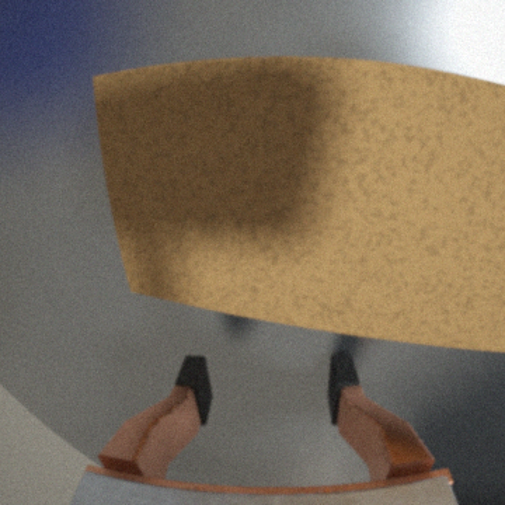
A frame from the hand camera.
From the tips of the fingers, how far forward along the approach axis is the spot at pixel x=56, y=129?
0.016 m forward.

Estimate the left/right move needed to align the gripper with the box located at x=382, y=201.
0.028 m to the right, roughly.

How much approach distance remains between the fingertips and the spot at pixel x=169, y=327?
0.022 m in the pointing direction.

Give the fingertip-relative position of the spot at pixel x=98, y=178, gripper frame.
Shift 0.067 m to the left, 0.081 m up and 0.015 m forward.

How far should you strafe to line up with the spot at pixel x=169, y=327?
Something like 0.048 m to the left.

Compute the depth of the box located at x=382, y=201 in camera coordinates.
0.073 m.

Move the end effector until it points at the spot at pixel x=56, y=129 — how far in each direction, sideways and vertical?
The offset is 0.088 m to the left and 0.104 m up.

